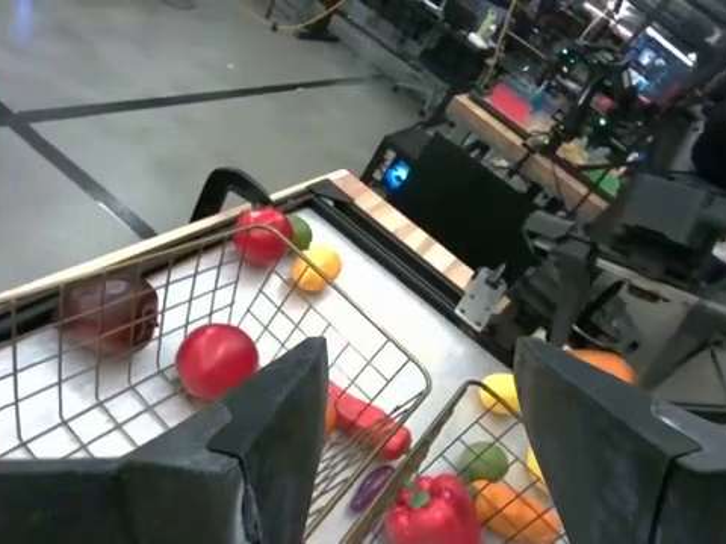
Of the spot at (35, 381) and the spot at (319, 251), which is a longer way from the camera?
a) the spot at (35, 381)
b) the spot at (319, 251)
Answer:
b
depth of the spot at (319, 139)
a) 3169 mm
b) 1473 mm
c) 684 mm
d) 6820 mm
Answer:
a
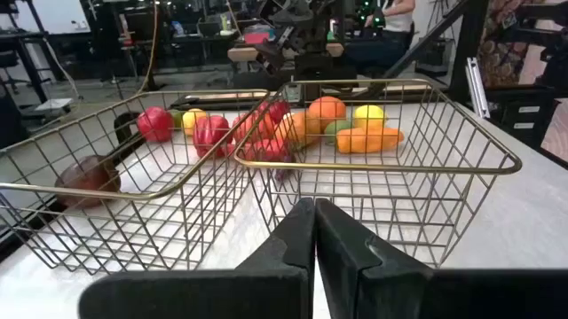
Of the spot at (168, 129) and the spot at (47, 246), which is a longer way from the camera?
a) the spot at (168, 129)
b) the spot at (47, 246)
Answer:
a
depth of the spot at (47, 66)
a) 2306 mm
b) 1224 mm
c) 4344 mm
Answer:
c
